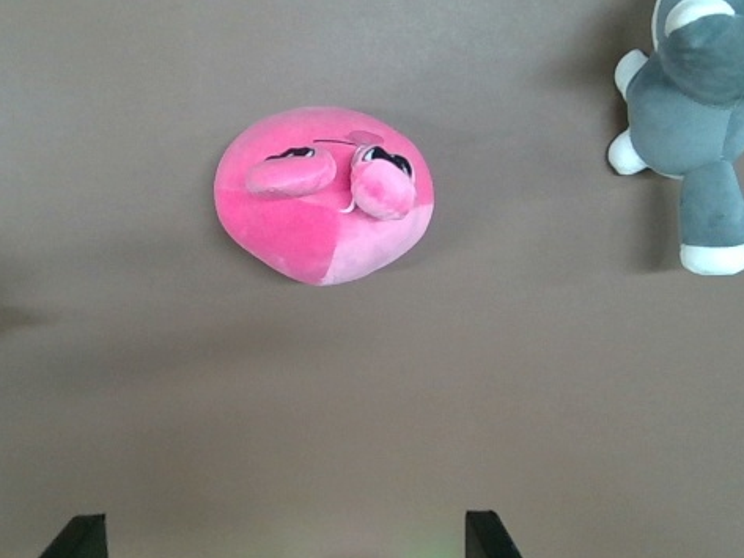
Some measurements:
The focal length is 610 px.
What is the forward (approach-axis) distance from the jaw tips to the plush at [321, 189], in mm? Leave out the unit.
269
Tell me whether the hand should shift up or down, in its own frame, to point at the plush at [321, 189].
up
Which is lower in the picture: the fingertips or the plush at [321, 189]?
the fingertips
